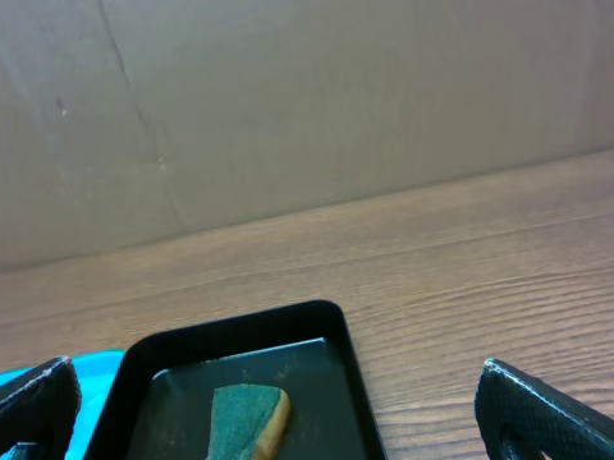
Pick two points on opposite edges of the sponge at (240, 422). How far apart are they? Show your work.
Physical size ≈ 5.1 cm
Edge pixels: (212, 420), (286, 426)
Apparent size = √((286 - 212)² + (426 - 420)²) = 74 px
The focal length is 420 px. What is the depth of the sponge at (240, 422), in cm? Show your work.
Depth = focal length · physical size / apparent size = 420 · 5.1 / 74 = 28.9 cm
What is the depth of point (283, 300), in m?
0.439
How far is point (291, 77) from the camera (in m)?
0.538
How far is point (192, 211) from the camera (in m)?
0.630
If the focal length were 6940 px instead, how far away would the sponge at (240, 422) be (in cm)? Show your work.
Depth = focal length · physical size / apparent size = 6940 · 5.1 / 74 = 478.3 cm
